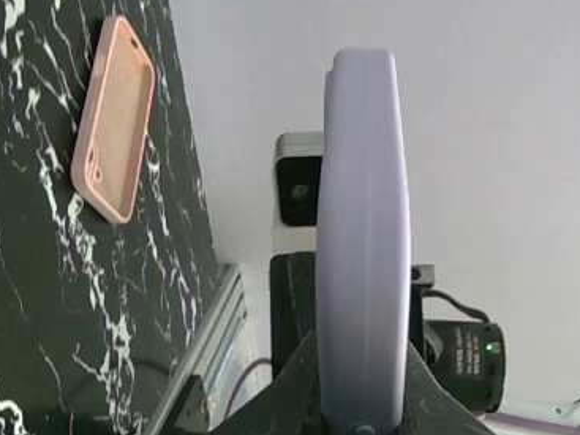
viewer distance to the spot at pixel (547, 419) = 44.2 cm
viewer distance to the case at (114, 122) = 50.7 cm
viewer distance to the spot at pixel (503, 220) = 73.8 cm
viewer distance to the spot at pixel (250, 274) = 84.4 cm
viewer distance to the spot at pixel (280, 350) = 28.5 cm
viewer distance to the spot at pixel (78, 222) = 45.4 cm
